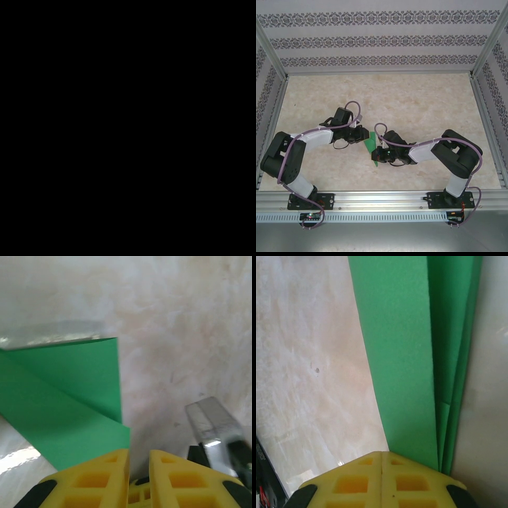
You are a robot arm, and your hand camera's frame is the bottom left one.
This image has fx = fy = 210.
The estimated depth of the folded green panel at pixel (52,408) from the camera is 0.119 m.
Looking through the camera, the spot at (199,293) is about 0.202 m away.
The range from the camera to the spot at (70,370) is 0.122 m.
